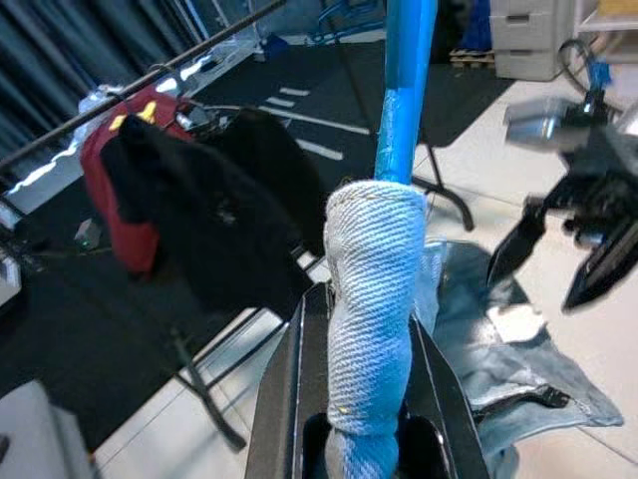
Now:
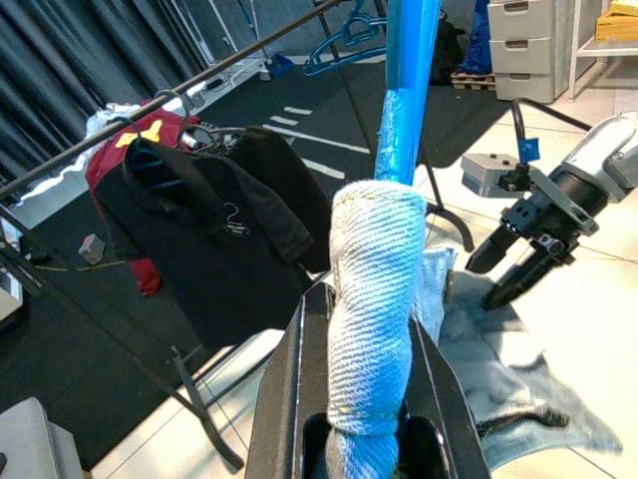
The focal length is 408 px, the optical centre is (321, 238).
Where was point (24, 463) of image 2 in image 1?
[28, 444]
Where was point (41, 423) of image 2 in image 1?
[43, 406]
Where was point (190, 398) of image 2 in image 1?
[192, 380]
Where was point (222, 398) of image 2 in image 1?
[224, 380]
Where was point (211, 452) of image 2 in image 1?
[213, 433]
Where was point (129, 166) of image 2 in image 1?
[123, 146]
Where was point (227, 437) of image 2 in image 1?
[229, 417]
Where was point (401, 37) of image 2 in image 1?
on the gripper
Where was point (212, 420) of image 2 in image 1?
[214, 401]
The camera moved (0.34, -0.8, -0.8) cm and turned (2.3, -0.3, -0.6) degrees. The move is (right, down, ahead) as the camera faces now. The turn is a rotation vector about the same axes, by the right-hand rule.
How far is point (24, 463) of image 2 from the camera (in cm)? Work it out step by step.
In image 1: (28, 444)
Lens distortion: small
Without the rotation = (28, 444) rotated by (-2.3, 0.3, 0.6) degrees = (23, 461)
Disparity in y = 461 - 463 = -2 px, too small to triangulate
Depth ≈ 94.3 cm
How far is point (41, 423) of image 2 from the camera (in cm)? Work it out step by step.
In image 1: (43, 406)
Lens distortion: small
Without the rotation = (43, 406) rotated by (-2.3, 0.3, 0.6) degrees = (39, 422)
Disparity in x = 39 - 41 = -2 px, too small to triangulate
Depth ≈ 103.8 cm
